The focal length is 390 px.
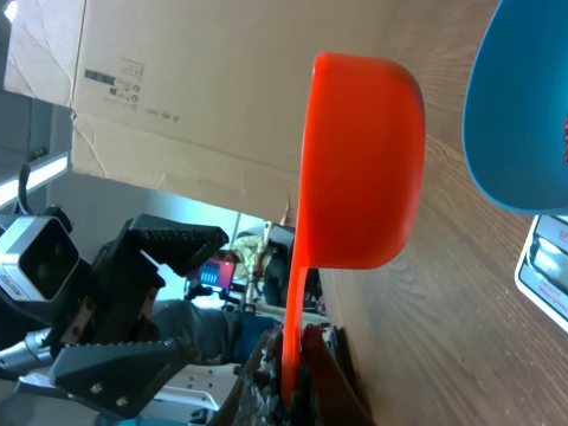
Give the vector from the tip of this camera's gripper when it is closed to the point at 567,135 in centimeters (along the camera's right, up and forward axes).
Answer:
(16.6, 8.1, 12.6)

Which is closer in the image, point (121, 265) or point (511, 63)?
point (511, 63)

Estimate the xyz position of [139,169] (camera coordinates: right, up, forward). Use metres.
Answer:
(-0.395, 0.118, 1.068)

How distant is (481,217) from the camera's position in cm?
36.5

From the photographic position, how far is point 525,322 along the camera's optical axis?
0.28m

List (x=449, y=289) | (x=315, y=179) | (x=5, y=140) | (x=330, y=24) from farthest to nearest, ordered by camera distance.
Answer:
(x=5, y=140)
(x=330, y=24)
(x=449, y=289)
(x=315, y=179)

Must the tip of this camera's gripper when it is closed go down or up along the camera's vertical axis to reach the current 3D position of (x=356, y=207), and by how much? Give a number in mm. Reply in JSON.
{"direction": "up", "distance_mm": 36}

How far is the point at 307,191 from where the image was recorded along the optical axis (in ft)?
0.30

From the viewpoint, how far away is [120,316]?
0.30 meters

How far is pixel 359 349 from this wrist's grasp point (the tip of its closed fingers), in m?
0.53

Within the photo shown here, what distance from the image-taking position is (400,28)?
2.605 ft

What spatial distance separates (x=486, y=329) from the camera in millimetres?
318

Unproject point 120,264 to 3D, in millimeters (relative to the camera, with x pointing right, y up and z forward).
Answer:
(-126, -40, 302)

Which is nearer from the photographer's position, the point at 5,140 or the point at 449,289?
the point at 449,289

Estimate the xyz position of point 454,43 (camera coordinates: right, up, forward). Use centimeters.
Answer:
(23.7, 23.5, 51.7)

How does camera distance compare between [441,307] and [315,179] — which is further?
[441,307]

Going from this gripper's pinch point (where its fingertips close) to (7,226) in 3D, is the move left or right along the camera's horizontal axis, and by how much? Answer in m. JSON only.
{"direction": "left", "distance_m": 0.181}

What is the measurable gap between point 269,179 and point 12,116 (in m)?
3.33

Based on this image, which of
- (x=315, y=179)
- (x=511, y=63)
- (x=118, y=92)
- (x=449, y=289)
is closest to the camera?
(x=315, y=179)

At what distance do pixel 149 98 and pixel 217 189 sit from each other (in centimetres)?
28.6

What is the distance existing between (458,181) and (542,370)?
0.729ft

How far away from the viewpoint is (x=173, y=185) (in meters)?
1.08

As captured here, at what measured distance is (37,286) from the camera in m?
0.24

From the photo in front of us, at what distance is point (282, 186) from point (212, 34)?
15.94 inches

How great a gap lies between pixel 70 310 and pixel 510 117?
32.3cm

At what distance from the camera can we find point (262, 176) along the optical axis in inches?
40.80

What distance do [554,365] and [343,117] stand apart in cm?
25.9
